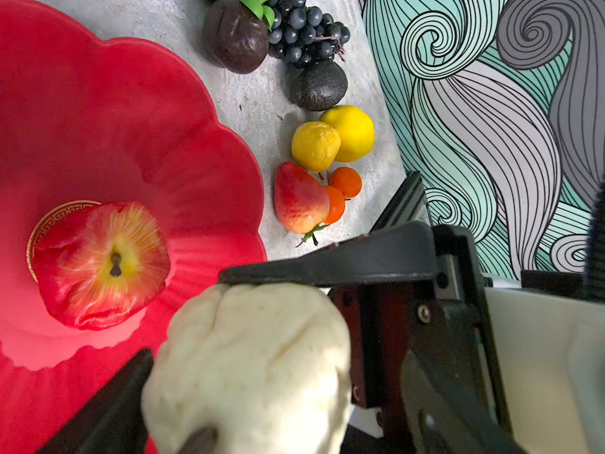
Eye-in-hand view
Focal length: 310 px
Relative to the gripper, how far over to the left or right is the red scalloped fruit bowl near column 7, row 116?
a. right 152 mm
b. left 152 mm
b

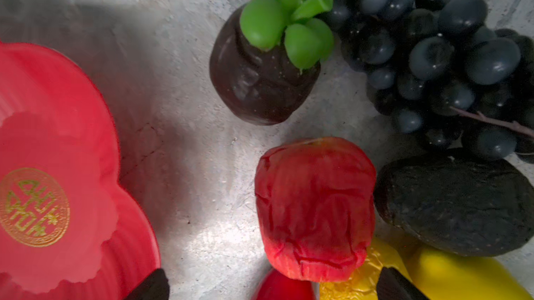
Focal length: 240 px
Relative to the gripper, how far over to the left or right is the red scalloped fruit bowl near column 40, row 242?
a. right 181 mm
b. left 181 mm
b

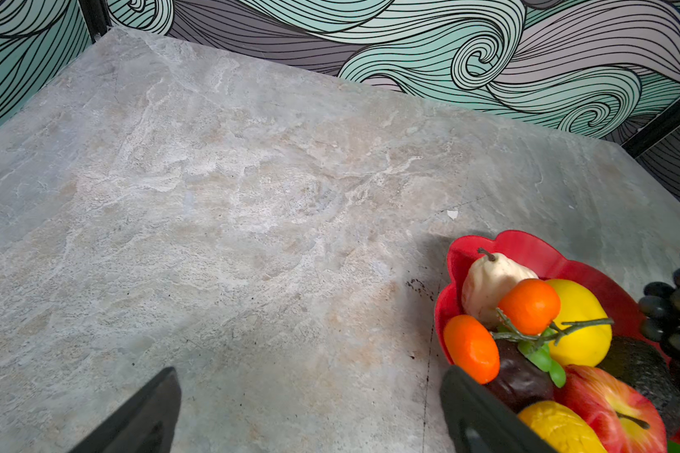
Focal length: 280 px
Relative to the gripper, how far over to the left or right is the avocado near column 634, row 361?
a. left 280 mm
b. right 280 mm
b

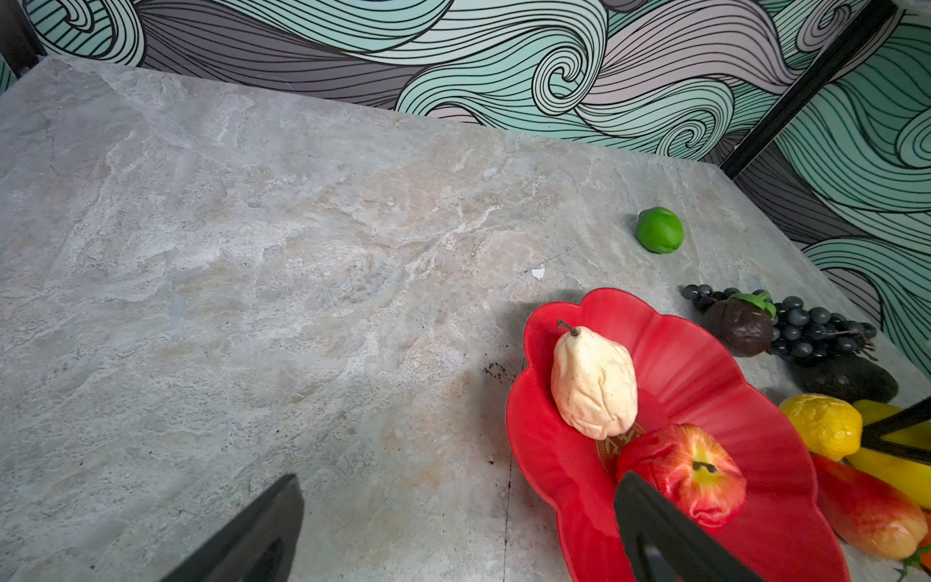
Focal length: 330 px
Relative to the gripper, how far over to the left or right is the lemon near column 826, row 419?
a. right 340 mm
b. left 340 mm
a

